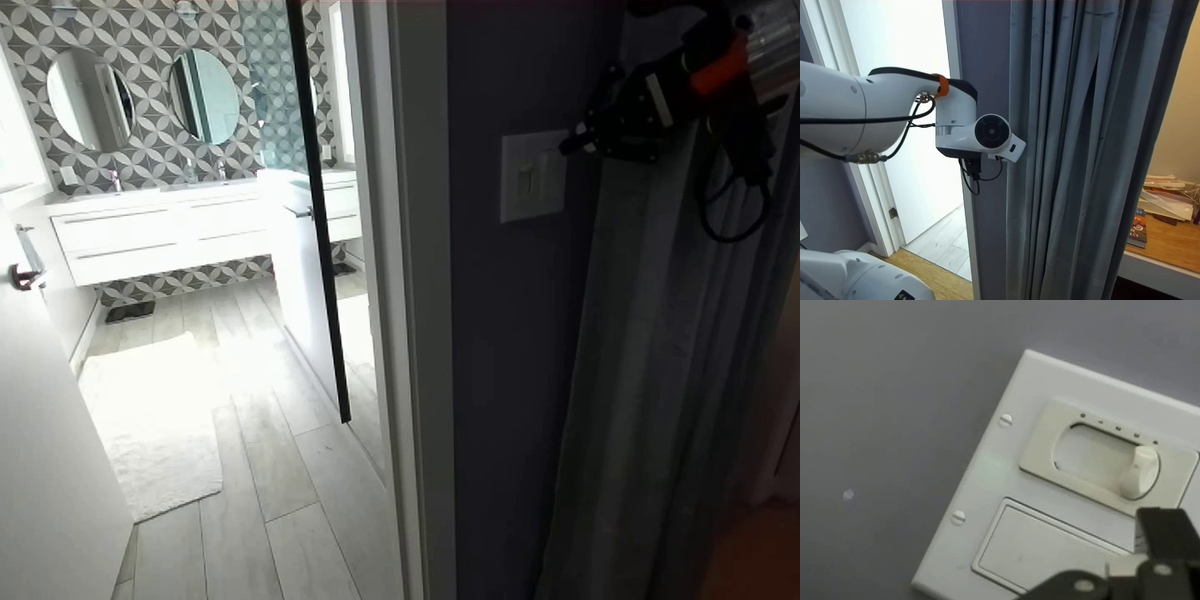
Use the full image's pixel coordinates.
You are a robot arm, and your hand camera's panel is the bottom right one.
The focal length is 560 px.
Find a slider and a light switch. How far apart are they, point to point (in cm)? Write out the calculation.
Slider: at (1140, 472), depth ≈ 20.9 cm
Light switch: at (1073, 509), depth ≈ 21.9 cm
Gap across the image ≈ 2.8 cm
Depth gap = 21.9 - 20.9 = 1.0 cm
Straight-line distance = sqrt(gap across the image^2 + depth gap^2) = sqrt(2.8^2 + 1.0^2) = 3.0 cm
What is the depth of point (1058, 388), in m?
0.23
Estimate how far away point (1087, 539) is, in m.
0.21
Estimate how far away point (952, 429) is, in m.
0.25
